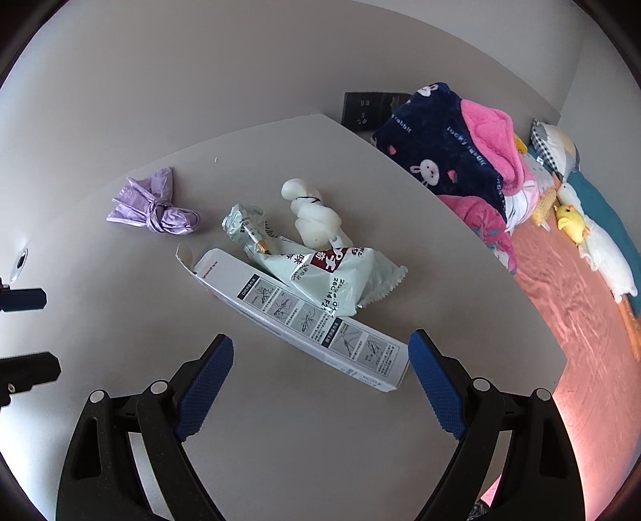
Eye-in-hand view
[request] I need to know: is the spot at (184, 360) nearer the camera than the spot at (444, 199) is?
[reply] yes
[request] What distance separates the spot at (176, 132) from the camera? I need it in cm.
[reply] Seen from the camera, the spot at (176, 132) lies at a depth of 25.7 centimeters.
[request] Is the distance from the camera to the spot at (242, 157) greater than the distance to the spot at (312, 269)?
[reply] yes
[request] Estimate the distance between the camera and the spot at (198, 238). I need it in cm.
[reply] The distance from the camera to the spot at (198, 238) comes out to 19.3 centimeters.
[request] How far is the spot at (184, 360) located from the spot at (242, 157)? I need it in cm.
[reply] The Euclidean distance from the spot at (184, 360) to the spot at (242, 157) measures 23.5 centimeters.
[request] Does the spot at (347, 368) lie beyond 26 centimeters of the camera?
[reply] no
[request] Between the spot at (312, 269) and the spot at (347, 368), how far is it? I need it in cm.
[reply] Taking depth into account, the spot at (347, 368) and the spot at (312, 269) are 5.8 centimeters apart.
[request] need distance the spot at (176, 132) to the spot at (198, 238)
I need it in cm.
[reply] The vector from the spot at (176, 132) to the spot at (198, 238) has a length of 19.6 centimeters.
